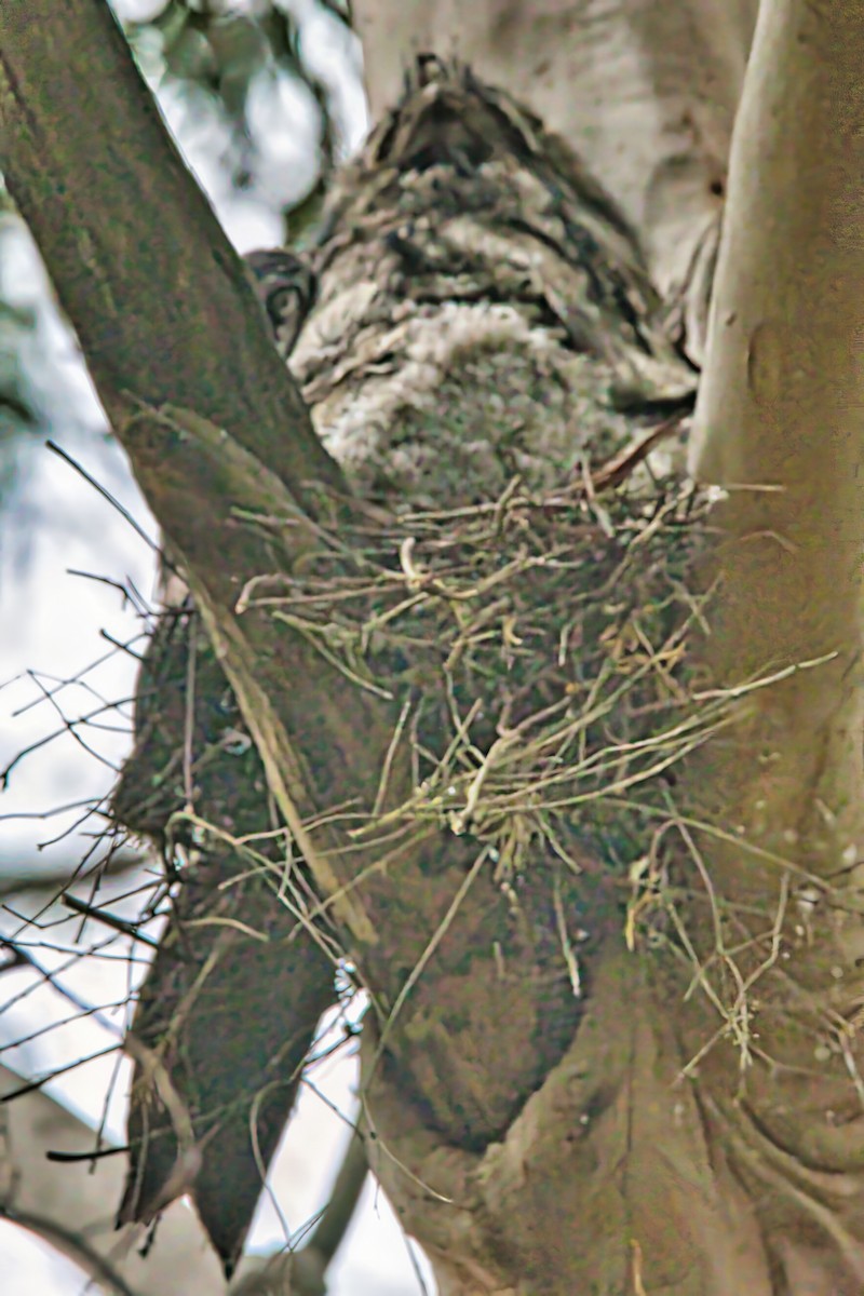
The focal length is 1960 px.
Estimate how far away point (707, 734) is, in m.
0.655
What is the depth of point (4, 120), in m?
0.647
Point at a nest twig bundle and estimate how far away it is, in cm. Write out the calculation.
Position in the image: (520, 652)
Edges: (240, 605), (687, 660)
Span in pixels = √((687 − 240)² + (660 − 605)²) = 450 px
Physical span ≈ 15.4 cm
Depth = focal length × physical span ÷ span in pixels = 1960 × 15.4 ÷ 450 = 67.1 cm
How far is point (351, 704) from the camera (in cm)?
65.5
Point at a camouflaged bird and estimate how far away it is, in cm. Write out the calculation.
Position in the image: (415, 413)
Edges: (151, 1211), (524, 112)
Span in pixels = √((524 − 151)² + (1211 − 112)²) = 1161 px
Physical span ≈ 45.2 cm
Depth = focal length × physical span ÷ span in pixels = 1960 × 45.2 ÷ 1161 = 76.3 cm
